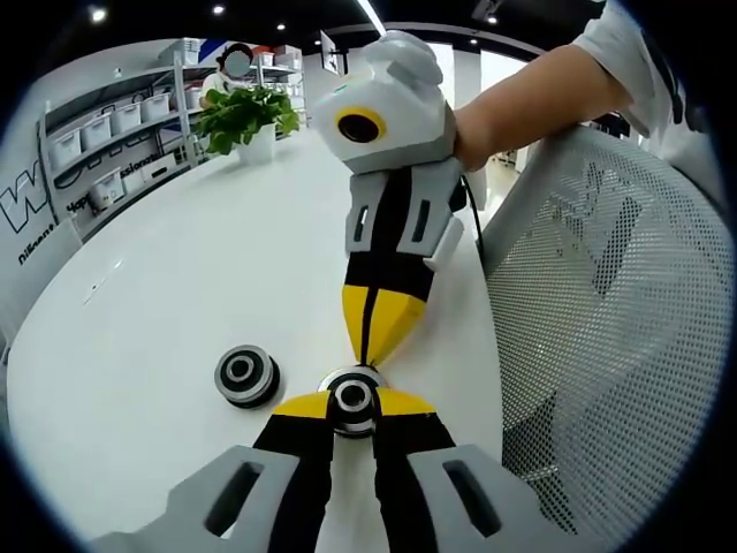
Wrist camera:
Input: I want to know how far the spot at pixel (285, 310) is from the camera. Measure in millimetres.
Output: 196 millimetres
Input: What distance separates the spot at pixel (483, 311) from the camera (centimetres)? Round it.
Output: 19 centimetres
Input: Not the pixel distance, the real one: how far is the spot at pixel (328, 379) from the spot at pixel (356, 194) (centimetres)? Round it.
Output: 12 centimetres
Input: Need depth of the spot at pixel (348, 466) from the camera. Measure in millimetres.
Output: 106 millimetres
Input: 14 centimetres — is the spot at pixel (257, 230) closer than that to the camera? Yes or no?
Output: no
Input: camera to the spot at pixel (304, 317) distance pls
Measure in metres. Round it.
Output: 0.19 metres
